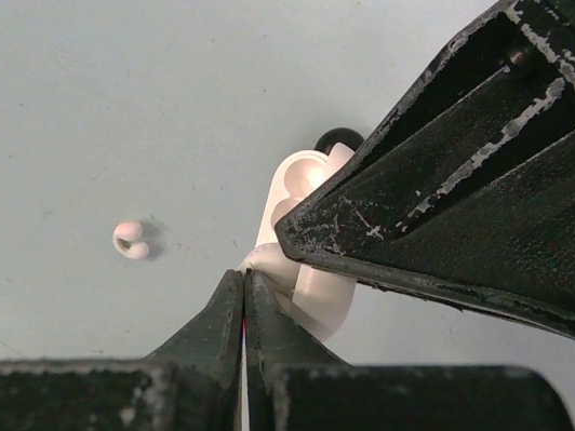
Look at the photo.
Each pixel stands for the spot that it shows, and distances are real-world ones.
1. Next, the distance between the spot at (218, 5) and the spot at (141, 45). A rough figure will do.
About 6 centimetres
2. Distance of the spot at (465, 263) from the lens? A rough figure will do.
About 10 centimetres
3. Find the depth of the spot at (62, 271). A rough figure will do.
About 31 centimetres
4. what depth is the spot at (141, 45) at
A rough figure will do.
About 30 centimetres
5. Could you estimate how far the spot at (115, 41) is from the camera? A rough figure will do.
About 29 centimetres
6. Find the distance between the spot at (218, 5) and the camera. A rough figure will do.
About 31 centimetres
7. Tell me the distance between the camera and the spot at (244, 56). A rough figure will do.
About 32 centimetres
